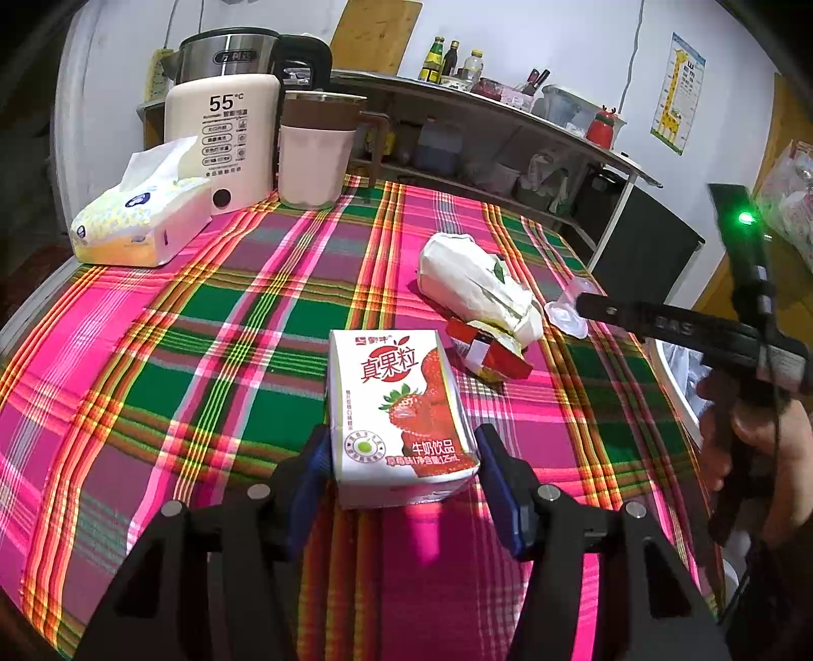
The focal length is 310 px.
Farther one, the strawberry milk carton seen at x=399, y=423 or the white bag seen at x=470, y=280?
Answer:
The white bag lies farther out.
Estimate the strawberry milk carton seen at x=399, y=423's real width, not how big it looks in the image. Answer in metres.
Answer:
It's about 0.050 metres across.
